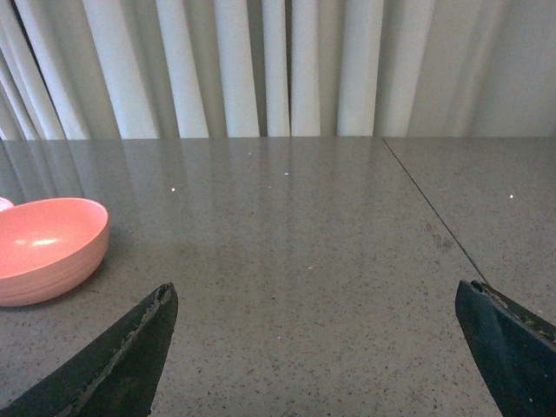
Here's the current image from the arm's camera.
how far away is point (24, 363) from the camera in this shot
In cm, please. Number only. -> 26.5
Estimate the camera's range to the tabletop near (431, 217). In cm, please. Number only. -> 44.2
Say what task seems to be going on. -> Unclear; the gripper is open and holding nothing
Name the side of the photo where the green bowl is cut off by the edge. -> The bowl cut off by the left edge is pink or salmon-coloured, not green.
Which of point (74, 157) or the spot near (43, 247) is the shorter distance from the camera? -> spot near (43, 247)
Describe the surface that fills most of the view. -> A grey, speckled tabletop
